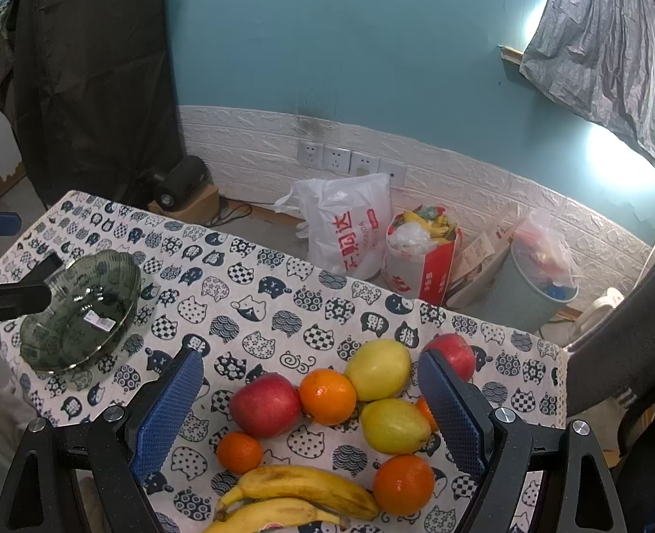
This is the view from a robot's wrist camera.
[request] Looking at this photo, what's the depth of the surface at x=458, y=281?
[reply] 812 millimetres.
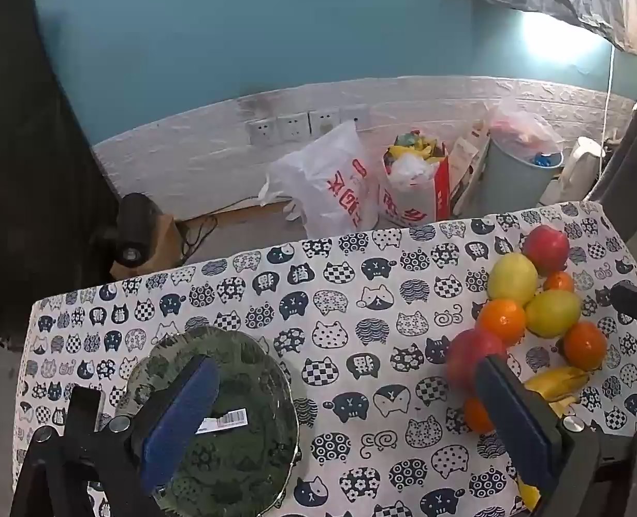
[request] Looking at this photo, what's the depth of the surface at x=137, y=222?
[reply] 832 millimetres.
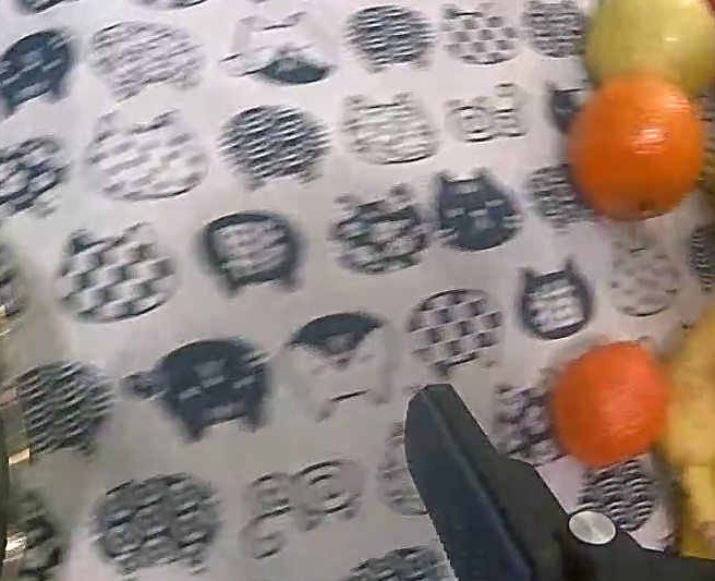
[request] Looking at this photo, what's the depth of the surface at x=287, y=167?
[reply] 254 millimetres.
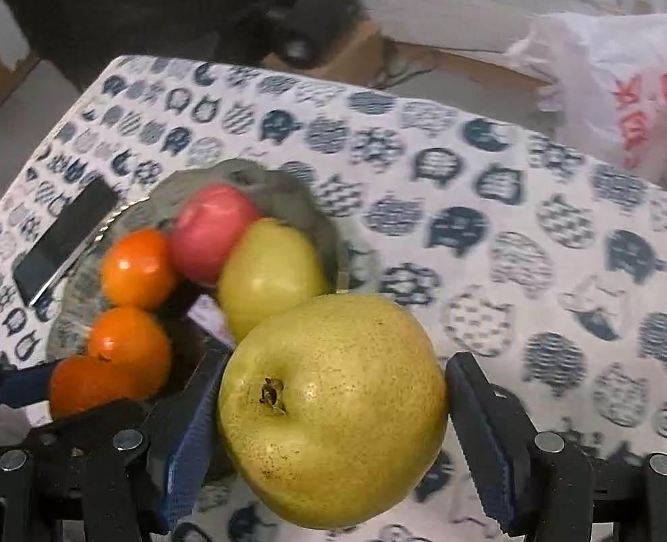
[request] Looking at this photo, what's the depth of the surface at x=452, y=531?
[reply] 187 millimetres.
